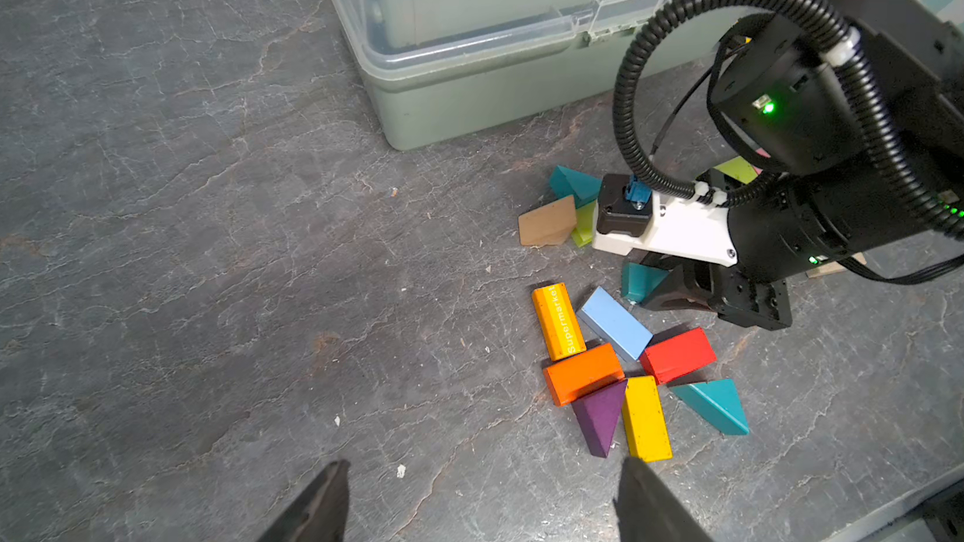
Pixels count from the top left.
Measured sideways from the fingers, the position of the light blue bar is 0.11 meters to the right.
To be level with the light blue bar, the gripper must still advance 0.22 meters.
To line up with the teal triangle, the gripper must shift right.
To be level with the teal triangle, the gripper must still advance 0.17 meters.
